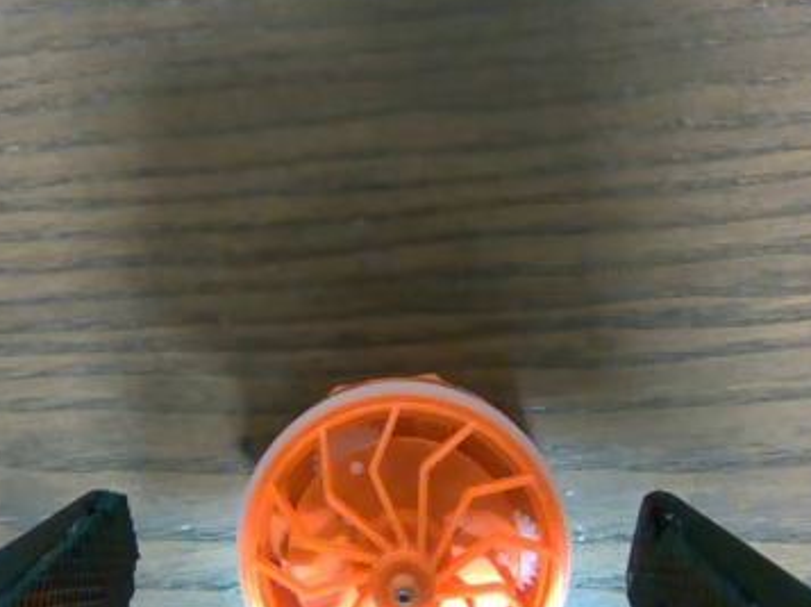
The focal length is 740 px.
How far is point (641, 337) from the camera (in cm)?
13.6
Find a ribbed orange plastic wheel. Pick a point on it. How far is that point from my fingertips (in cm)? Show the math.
Where the fingertips would meet: at (362, 533), depth: about 9.5 cm
Ribbed orange plastic wheel: at (405, 533), depth: about 10.9 cm
Forward = object depth - fingertip depth = 10.9 - 9.5 = 1.4 cm
Right of the fingertips: about 0.6 cm
Down from the fingertips: about 0.5 cm
Straight-line distance = sqrt(forward^2 + right^2 + down^2) = sqrt(1.4^2 + 0.6^2 + 0.5^2) = 1.6 cm
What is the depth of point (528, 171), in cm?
13.7
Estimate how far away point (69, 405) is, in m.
0.140
